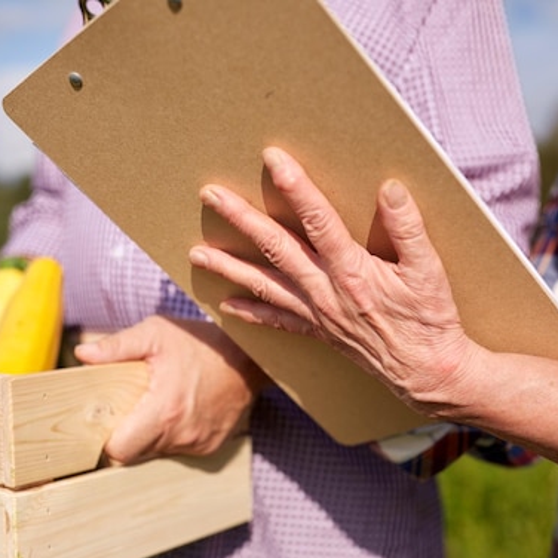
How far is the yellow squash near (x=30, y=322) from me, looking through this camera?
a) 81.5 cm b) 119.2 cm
b) 119.2 cm

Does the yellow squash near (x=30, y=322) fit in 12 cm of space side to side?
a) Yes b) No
a) Yes

